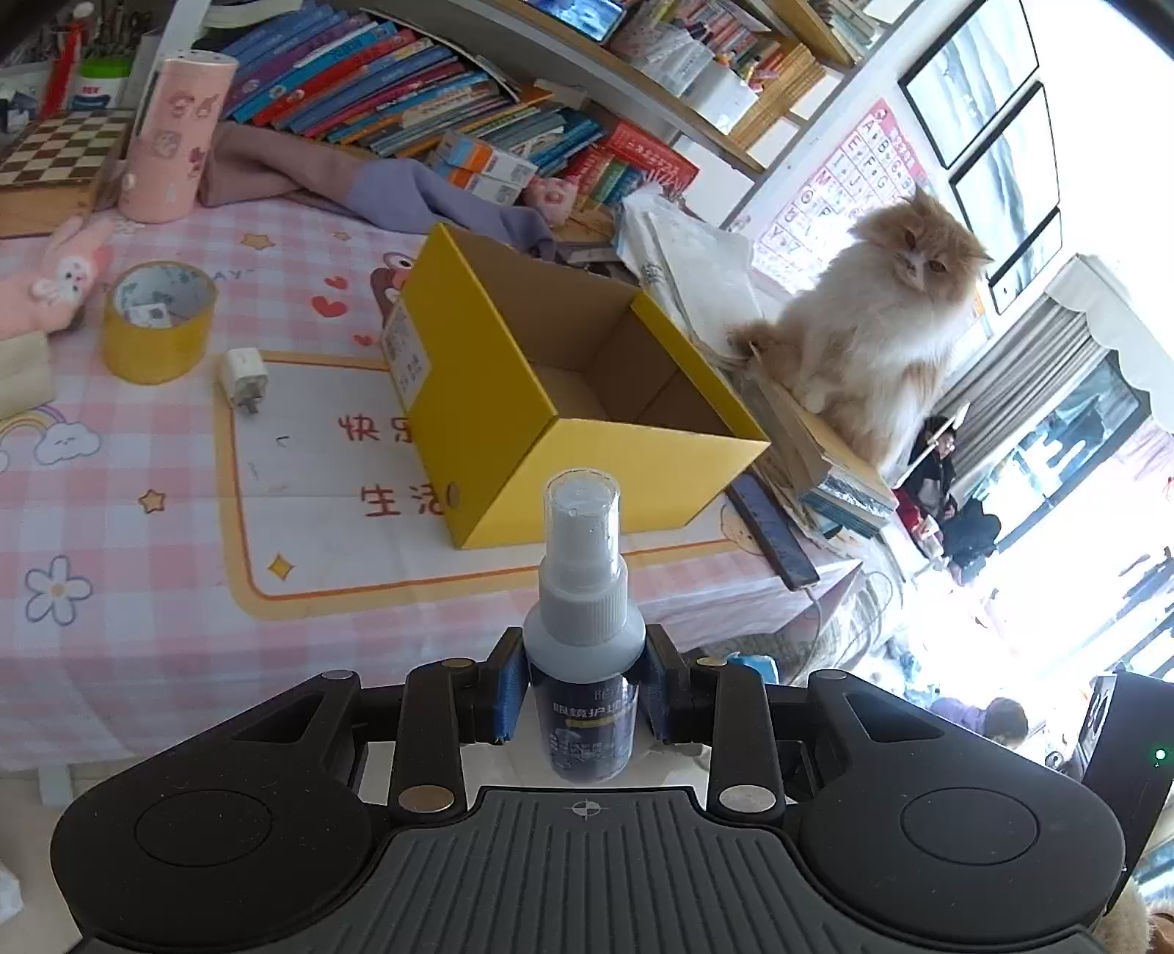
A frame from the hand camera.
> When carrying the open yellow cardboard box seen at (513, 448) past obstacles, does the arm need more clearance than with the white plug? Return JSON.
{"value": "yes"}
> Would a photo of the open yellow cardboard box seen at (513, 448) taken from the same distance as one of the white plug show it smaller? Return JSON.
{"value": "no"}
> If the picture were mirrored vertically, on which side of the small spray bottle seen at (582, 587) would the cat show up, left or right? Return JSON.
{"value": "right"}
> If objects were handed over in order from the top of the image to the bottom, which of the small spray bottle seen at (582, 587) or the cat would be handed over first? Return JSON.
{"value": "the cat"}
> Moving the cat only sideways to close the gap with the small spray bottle seen at (582, 587), does it go right or left? Return JSON.
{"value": "left"}
> First claim: the small spray bottle seen at (582, 587) is closer to the camera than the white plug. Second claim: the white plug is closer to the camera than the small spray bottle seen at (582, 587). Which should be accepted, the second claim or the first claim? Return JSON.
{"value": "the first claim"}
